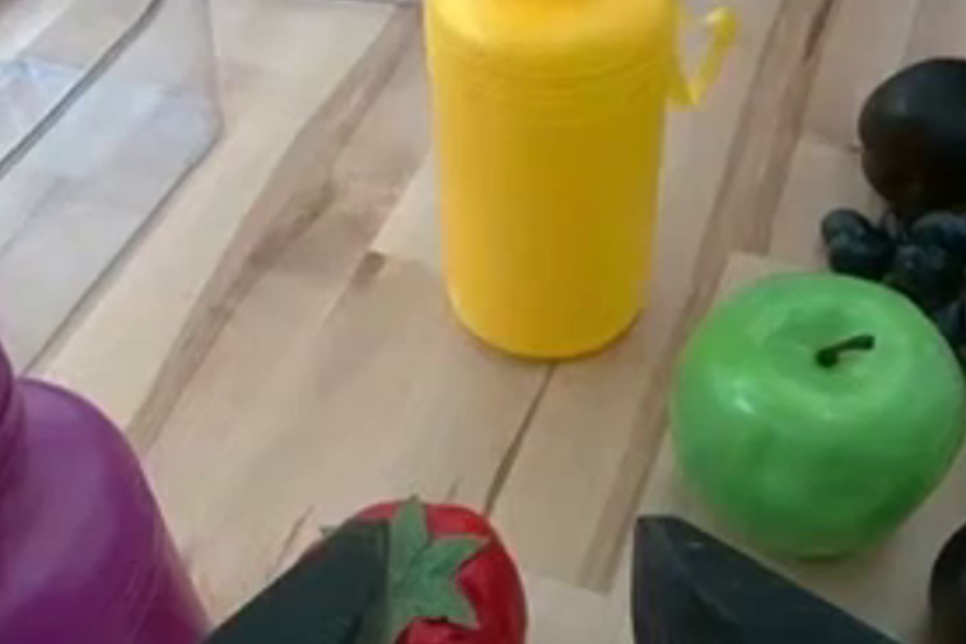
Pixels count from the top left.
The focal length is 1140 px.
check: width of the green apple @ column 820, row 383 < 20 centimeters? yes
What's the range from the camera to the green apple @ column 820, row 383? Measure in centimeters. 30.3 centimeters
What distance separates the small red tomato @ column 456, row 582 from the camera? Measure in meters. 0.282 meters
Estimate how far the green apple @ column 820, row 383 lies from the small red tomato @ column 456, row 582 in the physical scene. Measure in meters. 0.112 meters
